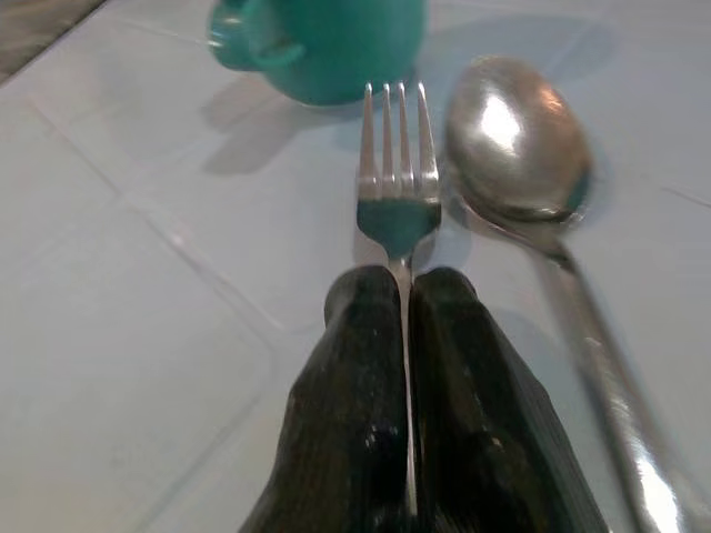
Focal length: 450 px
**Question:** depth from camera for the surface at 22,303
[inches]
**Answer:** 5.4

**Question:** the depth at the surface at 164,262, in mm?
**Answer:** 138

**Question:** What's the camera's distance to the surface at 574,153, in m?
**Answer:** 0.114

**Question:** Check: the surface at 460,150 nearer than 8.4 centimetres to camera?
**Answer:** No.

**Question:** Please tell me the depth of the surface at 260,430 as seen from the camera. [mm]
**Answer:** 94

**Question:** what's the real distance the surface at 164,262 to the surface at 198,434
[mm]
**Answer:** 61

